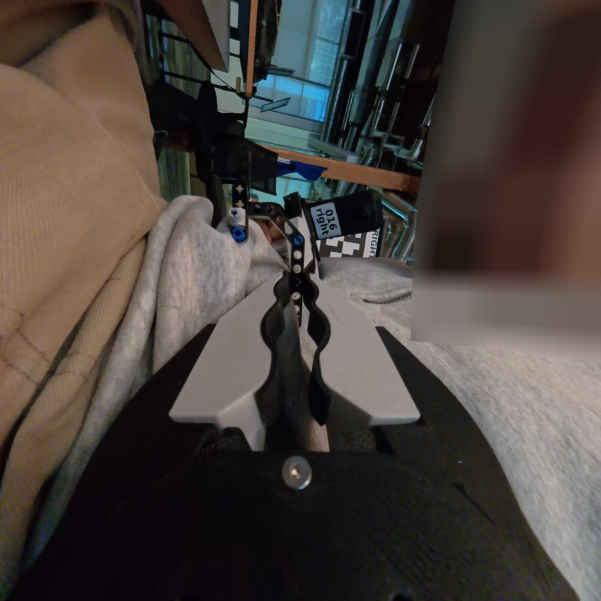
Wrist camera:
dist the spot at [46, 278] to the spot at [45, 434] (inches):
1.7
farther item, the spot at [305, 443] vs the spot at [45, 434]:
spot at [305, 443]
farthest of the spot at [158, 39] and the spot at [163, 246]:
spot at [158, 39]
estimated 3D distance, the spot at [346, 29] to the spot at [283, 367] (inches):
283.9
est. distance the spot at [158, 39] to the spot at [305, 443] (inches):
131.0
